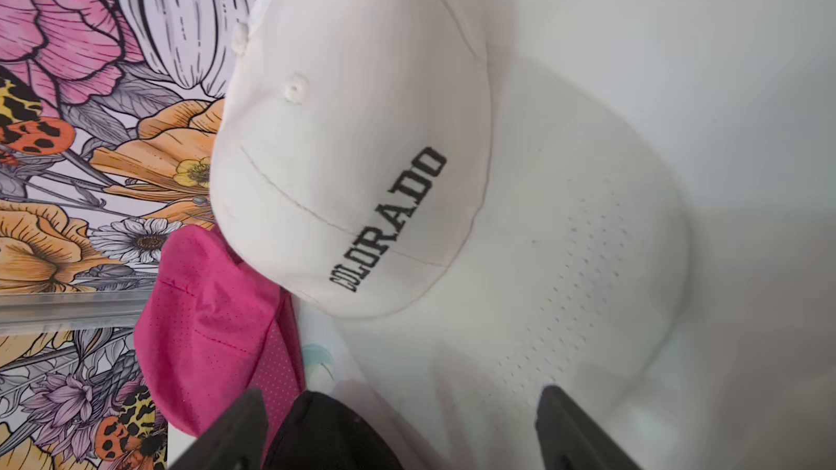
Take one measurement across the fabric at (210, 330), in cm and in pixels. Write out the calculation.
Actual span ≈ 12.1 cm
Edge pixels: (134, 332), (296, 329)
Span in pixels = √((296 - 134)² + (332 - 329)²) = 162 px
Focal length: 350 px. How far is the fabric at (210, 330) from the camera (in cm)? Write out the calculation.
Distance = focal length · actual span / span in pixels = 350 · 12.1 / 162 = 26.1 cm
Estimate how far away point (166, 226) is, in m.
0.424
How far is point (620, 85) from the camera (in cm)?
13.5
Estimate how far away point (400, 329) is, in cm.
18.7
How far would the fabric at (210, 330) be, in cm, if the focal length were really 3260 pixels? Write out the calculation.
Distance = focal length · actual span / span in pixels = 3260 · 12.1 / 162 = 243.5 cm
